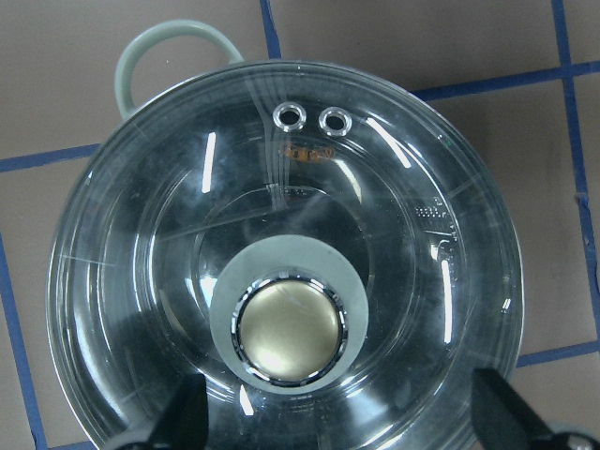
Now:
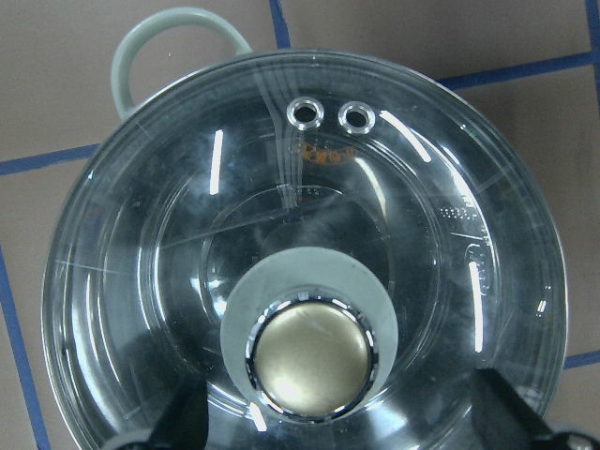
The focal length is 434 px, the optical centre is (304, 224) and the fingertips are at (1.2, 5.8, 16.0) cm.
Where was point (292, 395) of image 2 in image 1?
[271, 361]
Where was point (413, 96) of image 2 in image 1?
[388, 104]
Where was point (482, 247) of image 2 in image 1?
[451, 243]
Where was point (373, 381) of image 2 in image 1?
[342, 352]
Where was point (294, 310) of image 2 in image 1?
[274, 287]
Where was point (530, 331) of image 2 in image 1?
[491, 322]
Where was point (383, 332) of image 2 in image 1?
[355, 311]
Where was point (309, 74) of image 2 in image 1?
[295, 82]
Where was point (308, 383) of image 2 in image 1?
[286, 351]
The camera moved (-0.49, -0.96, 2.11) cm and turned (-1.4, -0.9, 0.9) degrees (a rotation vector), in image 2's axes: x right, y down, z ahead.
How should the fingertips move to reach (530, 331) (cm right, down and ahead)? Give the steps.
Same point in image 1: (491, 322)
Lens distortion: small
With the camera's turn undone = (491, 322) rotated by (1.4, 0.9, -0.9) degrees = (500, 309)
Parallax in x = 500 - 530 = -30 px
Pixels from centre = 500 - 304 = 196 px
Depth = (focal length · move right - pixels from centre · move ahead) / parallax = (434 · (-0.49) - 196 · 2.11) / (-30) = (-212.66 - 413.56) / (-30) = -626.22 / (-30) = 20.9 cm
Right of the camera = (x - centre x) · depth / focal length = (530 - 304) · 20.9 / 434 = 10.9 cm
Down from the camera = (y - centre y) · depth / focal length = (331 - 224) · 20.9 / 434 = 5.2 cm
Offset = (right, down, depth) - fingertips = (10.9, 5.2, 20.9) - (1.2, 5.8, 16.0) = (9.7, -0.6, 4.9) cm
Is that point where the fingertips would close? no
